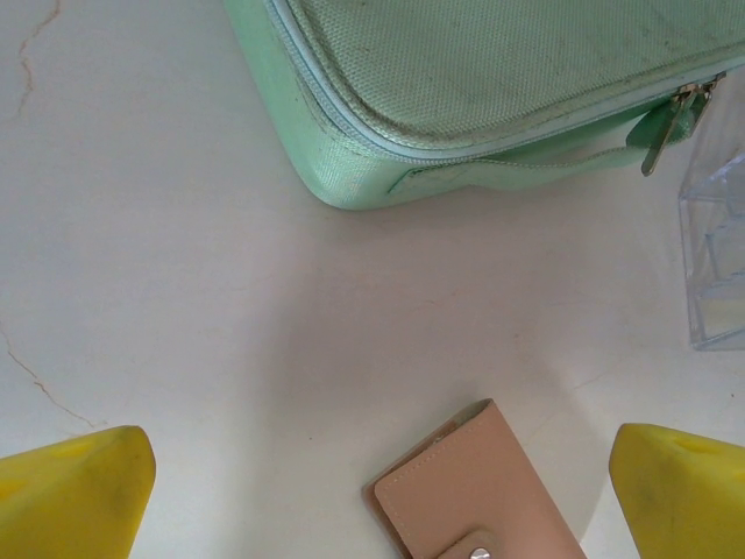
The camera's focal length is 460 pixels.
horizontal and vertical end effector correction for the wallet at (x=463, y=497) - 4.0 centimetres right, 11.1 centimetres down
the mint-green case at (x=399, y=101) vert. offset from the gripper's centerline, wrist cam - 5.9 centimetres up
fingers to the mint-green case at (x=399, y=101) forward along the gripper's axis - 9.2 centimetres
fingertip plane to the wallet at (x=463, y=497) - 7.8 centimetres
